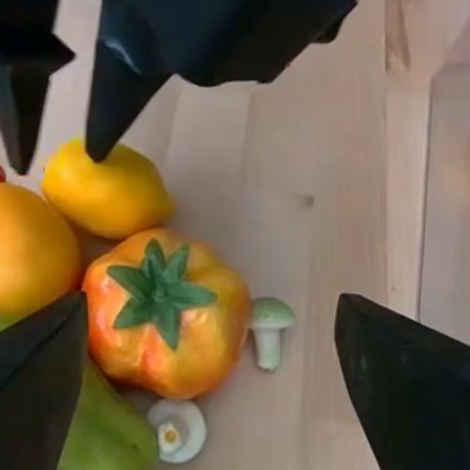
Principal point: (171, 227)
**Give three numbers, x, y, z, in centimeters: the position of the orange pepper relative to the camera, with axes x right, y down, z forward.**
(-0.5, 3.8, 21.3)

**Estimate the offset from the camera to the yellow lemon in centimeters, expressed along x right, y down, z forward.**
(-2.6, -2.6, 25.7)

